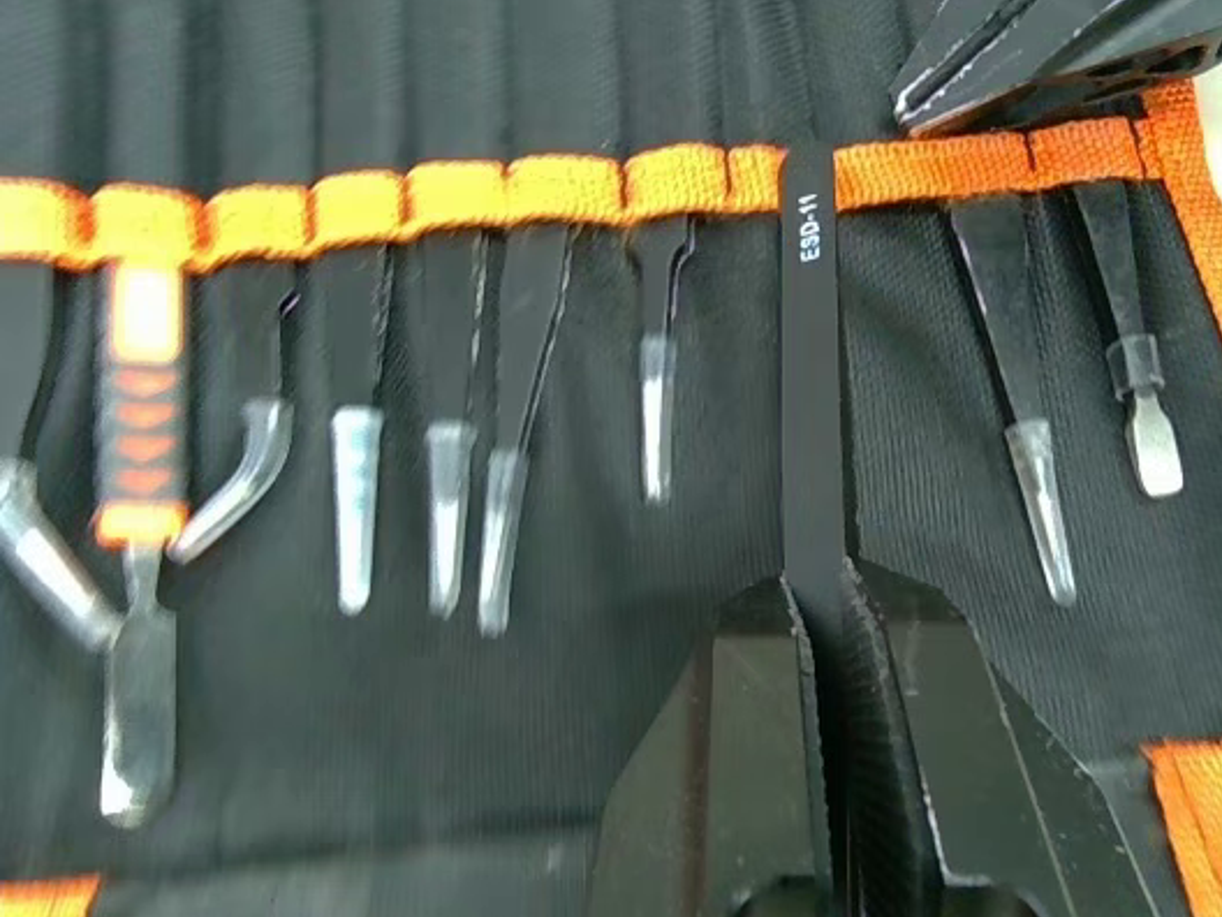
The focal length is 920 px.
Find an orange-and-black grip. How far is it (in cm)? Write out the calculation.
Position in the image: (142, 406)
Opposite edges: (138, 550), (149, 266)
Apparent size = √((149 - 138)² + (550 - 266)²) = 284 px
Actual size ≈ 4.1 cm
Distance = focal length × actual size / apparent size = 920 × 4.1 / 284 = 13.3 cm
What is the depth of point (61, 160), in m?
0.130
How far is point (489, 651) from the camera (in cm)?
12.0
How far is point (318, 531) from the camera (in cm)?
12.4
